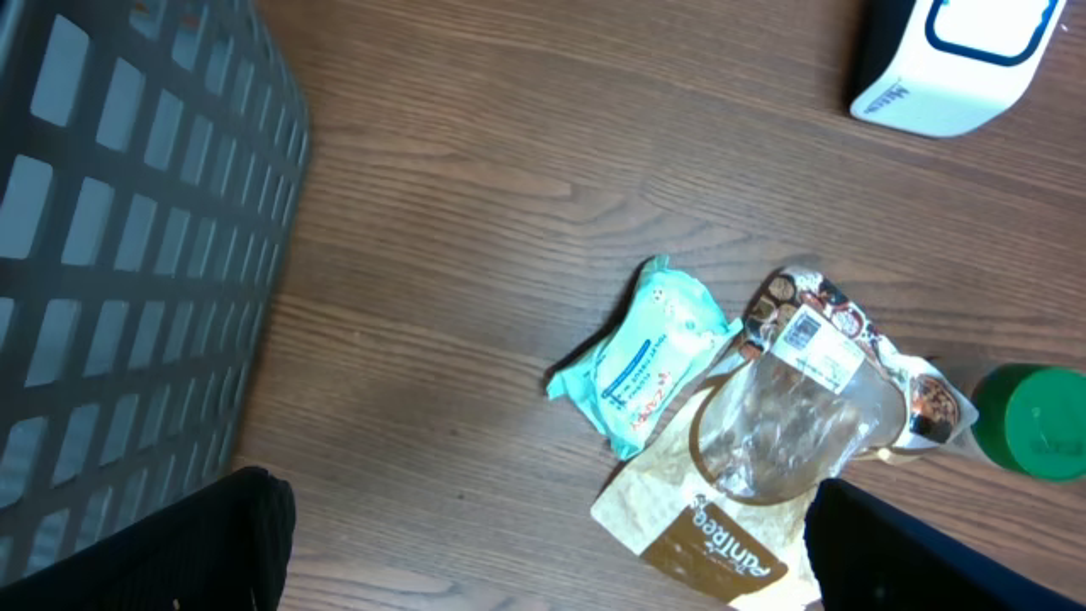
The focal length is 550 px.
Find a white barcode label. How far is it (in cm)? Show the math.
Pixel: (811, 347)
Edge pixels: (804, 373), (835, 328)
Apparent size = sqrt((835 - 804)**2 + (373 - 328)**2) = 55 px
Real size ~ 3.7 cm
Depth = focal length * real size / apparent size = 550 * 3.7 / 55 = 37.0 cm
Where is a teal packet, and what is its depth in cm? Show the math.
Pixel: (632, 372)
Edge pixels: (591, 420), (702, 285)
Apparent size = sqrt((702 - 591)**2 + (420 - 285)**2) = 175 px
Real size ~ 11.6 cm
Depth = focal length * real size / apparent size = 550 * 11.6 / 175 = 36.5 cm
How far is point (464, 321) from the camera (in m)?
0.380
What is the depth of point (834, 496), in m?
0.089
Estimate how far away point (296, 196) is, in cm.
36.4
